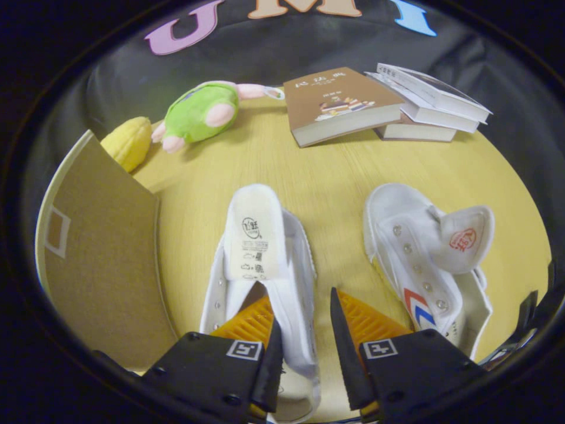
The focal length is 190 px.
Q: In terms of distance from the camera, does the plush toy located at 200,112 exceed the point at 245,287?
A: yes
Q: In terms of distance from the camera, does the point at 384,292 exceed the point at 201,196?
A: no
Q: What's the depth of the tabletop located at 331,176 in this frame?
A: 9.4 inches
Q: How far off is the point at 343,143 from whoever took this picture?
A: 10.5 inches
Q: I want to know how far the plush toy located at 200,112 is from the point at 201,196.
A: 5.9 inches
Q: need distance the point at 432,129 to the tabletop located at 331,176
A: 9.1 inches
